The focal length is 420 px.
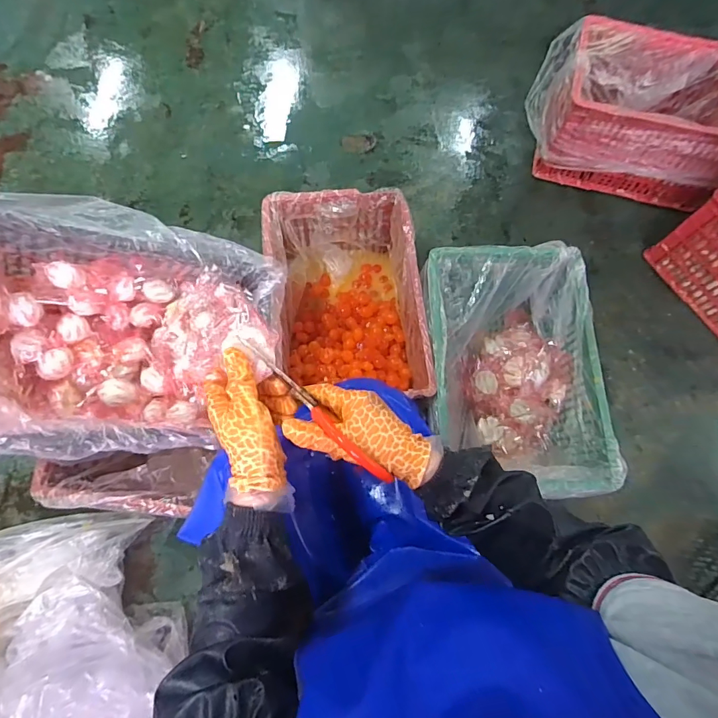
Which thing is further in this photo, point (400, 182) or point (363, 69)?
point (363, 69)

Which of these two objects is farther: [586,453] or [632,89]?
[632,89]

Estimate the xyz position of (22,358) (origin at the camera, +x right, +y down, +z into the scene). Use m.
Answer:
(-0.475, -0.001, 0.597)

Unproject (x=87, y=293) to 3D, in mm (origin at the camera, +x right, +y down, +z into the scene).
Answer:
(-421, -101, 656)

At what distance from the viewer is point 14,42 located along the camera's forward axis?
4.174ft

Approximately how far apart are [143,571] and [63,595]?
202 millimetres

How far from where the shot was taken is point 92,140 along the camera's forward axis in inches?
46.99

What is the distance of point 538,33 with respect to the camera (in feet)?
4.28

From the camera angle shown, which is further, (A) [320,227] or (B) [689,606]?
(A) [320,227]

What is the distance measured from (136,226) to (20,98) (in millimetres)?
1010

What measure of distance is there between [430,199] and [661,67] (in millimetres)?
576

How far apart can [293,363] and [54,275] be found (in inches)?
17.67

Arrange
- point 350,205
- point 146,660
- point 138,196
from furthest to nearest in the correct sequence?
point 138,196
point 350,205
point 146,660

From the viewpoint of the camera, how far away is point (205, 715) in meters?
0.32

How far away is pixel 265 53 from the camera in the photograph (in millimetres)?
1274

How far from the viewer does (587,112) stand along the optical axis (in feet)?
3.05

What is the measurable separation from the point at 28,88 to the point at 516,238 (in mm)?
1455

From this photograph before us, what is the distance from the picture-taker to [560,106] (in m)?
0.98

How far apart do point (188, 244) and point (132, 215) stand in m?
0.09

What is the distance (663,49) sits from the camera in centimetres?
96.4

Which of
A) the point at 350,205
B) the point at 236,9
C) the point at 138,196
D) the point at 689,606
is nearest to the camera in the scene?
the point at 689,606

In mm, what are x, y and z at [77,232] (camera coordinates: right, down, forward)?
(-395, -177, 594)

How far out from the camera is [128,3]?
1.31 meters
